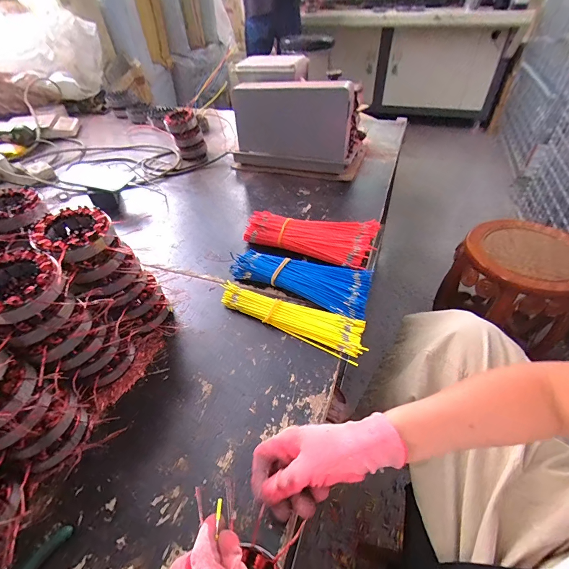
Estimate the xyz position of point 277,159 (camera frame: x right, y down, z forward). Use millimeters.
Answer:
(-20, -331, 874)

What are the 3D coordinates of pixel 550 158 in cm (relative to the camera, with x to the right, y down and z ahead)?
(100.3, -47.1, 124.4)

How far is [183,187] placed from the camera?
0.863m

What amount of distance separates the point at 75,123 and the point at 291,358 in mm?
1256

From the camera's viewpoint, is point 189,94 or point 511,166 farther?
point 189,94

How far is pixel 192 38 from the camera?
2.087 meters

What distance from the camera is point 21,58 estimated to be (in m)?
1.247

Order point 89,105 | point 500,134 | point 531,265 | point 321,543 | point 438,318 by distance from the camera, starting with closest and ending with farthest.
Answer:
point 438,318 → point 321,543 → point 531,265 → point 89,105 → point 500,134

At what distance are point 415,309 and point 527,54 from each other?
173.2cm

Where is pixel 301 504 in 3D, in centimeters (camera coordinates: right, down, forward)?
(1.6, 20.8, 29.3)

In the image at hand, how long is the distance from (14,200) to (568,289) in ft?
3.683

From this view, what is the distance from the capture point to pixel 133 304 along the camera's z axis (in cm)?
47.7

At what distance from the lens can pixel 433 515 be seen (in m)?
0.432

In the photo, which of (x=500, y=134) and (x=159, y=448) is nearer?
(x=159, y=448)

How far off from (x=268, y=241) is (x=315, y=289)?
0.157 meters

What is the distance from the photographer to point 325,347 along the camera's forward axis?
468 mm

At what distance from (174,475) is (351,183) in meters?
0.722

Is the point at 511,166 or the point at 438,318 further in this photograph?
the point at 511,166

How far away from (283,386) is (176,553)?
206mm

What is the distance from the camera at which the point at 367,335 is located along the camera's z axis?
3.626ft

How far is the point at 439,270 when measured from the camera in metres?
1.405

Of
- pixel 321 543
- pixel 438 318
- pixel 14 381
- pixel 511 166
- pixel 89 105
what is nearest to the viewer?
pixel 14 381

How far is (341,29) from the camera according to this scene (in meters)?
2.227
